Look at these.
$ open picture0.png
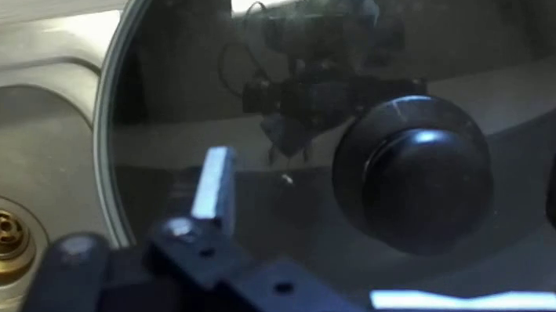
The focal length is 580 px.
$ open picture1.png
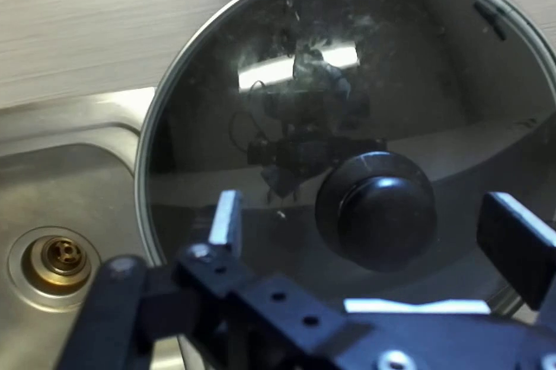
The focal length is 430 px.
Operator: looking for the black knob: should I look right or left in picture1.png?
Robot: Right
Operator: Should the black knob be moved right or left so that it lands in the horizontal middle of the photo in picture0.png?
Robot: Left
